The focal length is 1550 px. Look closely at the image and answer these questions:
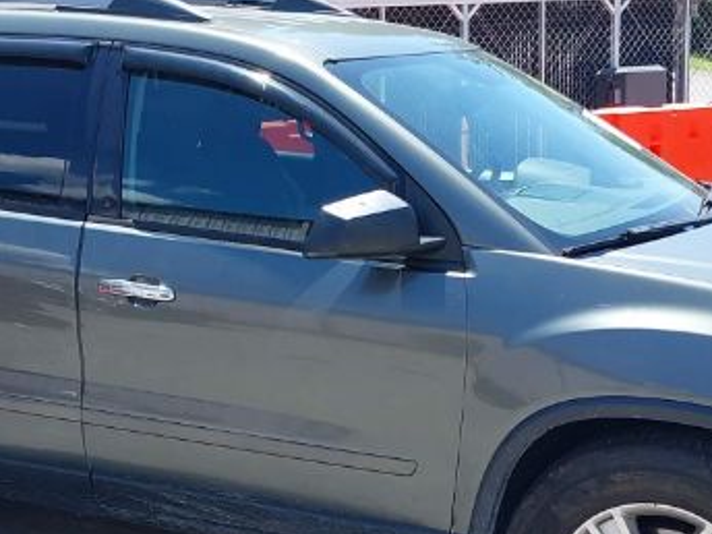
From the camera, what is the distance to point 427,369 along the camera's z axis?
13.5ft

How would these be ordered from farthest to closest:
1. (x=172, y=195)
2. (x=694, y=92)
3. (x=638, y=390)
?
(x=694, y=92), (x=172, y=195), (x=638, y=390)

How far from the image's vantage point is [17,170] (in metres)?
4.76

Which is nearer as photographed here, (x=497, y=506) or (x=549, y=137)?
(x=497, y=506)

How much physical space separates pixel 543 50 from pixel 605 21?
346 centimetres

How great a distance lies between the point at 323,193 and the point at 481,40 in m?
13.0

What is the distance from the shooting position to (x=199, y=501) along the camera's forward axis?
4.50 metres

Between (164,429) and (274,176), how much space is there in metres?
0.80

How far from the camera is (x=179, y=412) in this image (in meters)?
4.46

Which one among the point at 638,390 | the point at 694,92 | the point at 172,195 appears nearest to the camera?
the point at 638,390

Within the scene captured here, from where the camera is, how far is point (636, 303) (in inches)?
155

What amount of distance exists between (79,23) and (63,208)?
1.95 feet

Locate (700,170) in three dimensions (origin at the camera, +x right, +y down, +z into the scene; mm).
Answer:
(2496, -690, 11401)

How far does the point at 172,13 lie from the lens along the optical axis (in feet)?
15.7

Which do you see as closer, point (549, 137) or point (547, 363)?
point (547, 363)

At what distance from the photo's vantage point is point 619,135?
5.34m

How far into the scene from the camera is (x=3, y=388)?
473 centimetres

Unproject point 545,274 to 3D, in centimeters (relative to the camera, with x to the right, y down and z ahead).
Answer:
(49, 2, 405)

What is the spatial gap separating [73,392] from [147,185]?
0.66m

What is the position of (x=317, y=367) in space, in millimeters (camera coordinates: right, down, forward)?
(-105, 275, 4228)

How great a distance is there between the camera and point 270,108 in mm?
4452

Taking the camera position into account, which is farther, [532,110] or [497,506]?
[532,110]

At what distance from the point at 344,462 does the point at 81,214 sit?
3.63ft
